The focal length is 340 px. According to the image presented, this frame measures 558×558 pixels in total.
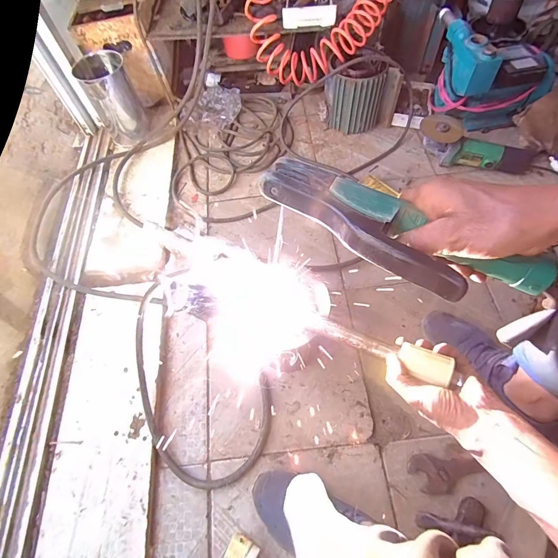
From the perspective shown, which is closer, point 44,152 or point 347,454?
point 347,454

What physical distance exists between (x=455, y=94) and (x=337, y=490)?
89.6 centimetres

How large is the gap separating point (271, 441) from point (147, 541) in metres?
0.240

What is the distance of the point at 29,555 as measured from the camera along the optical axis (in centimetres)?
51.4

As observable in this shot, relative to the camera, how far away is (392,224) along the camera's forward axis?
0.304 metres

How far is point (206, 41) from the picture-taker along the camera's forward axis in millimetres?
870

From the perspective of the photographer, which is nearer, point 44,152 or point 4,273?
point 4,273

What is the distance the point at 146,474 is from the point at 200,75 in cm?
96.9

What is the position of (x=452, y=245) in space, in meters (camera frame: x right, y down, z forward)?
(0.136, -0.026, 0.262)

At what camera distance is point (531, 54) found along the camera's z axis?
800 millimetres

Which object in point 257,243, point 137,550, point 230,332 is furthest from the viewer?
point 257,243

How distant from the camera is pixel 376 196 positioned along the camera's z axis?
11.90 inches

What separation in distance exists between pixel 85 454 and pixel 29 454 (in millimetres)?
92

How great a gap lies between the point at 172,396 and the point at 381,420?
389 mm

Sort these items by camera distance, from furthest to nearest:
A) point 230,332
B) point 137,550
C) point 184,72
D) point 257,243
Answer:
point 184,72 > point 257,243 > point 230,332 > point 137,550

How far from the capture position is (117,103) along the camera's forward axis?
0.883m

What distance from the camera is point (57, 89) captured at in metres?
0.859

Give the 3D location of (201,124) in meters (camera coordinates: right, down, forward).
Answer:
(-0.225, -0.449, 0.977)

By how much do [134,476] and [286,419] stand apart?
0.273 meters

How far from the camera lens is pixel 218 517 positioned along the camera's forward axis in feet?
1.782

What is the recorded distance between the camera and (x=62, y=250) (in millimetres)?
780

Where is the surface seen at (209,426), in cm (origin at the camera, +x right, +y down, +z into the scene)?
(-12.6, 26.7, 61.0)

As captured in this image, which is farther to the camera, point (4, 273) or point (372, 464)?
point (4, 273)
